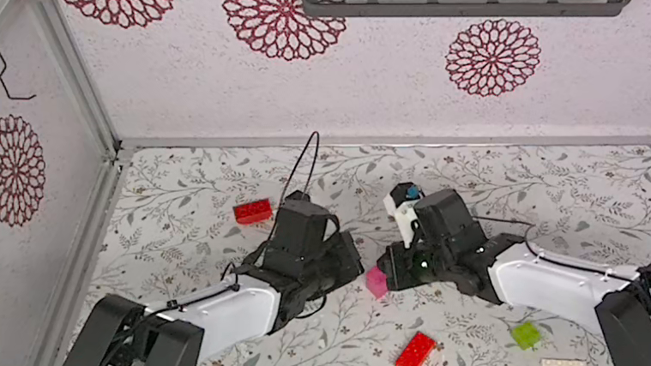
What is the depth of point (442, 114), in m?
1.24
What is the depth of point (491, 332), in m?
0.98
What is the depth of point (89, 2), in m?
1.05
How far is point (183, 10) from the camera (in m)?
1.06
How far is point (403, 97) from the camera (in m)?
1.21
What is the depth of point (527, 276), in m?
0.68
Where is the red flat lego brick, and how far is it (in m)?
(420, 348), 0.946 m
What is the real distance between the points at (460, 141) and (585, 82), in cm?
26.2
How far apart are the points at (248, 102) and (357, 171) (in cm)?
24.6
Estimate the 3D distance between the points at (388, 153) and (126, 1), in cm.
52.4
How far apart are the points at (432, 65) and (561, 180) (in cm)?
31.9
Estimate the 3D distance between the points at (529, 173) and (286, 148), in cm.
46.5
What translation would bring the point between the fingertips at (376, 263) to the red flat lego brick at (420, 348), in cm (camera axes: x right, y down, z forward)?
6.7, 12.2, -3.6
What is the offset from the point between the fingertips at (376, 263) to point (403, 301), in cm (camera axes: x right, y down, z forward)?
4.3, 6.4, 3.5
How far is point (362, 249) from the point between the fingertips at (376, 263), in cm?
10.2
